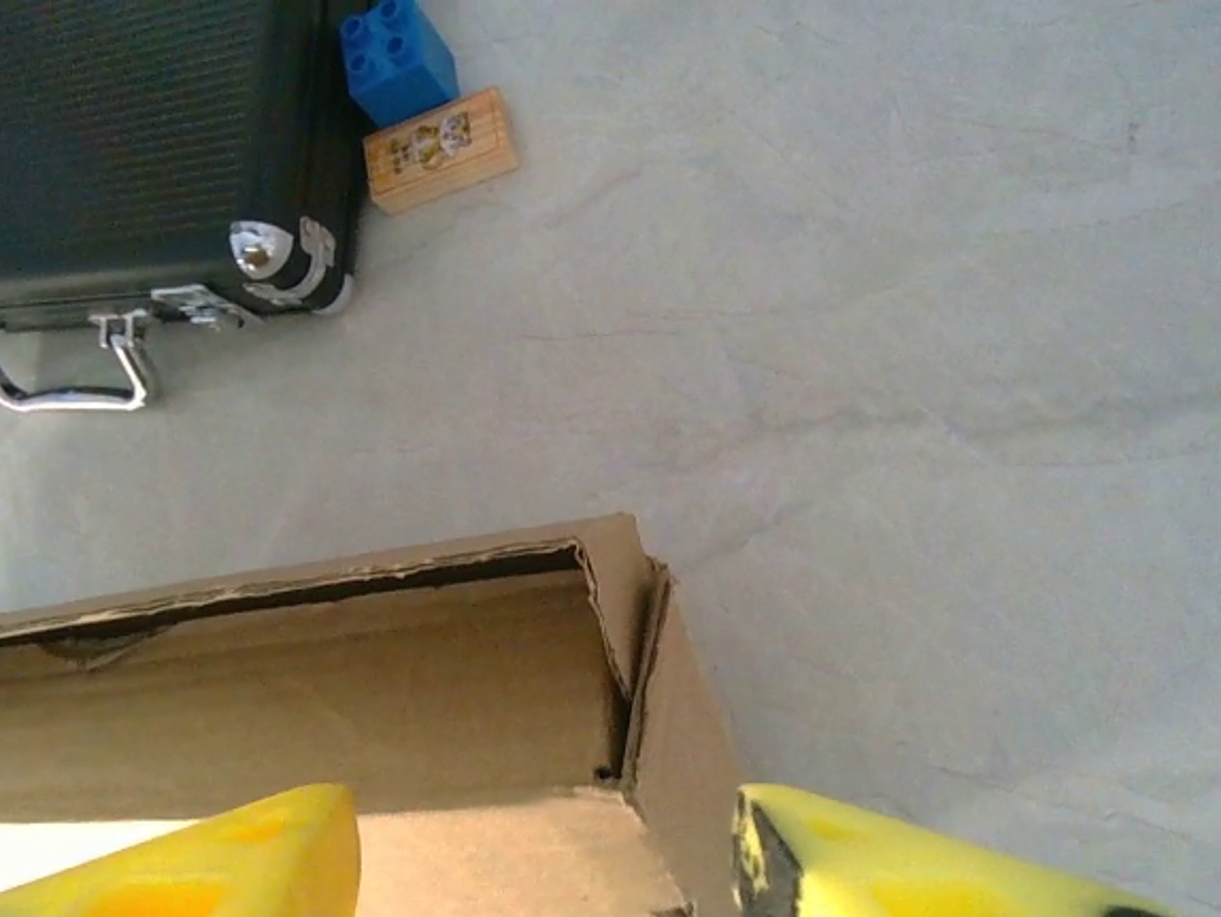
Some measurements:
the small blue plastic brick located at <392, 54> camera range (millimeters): 307
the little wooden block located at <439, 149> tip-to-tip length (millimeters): 61
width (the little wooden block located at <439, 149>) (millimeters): 33
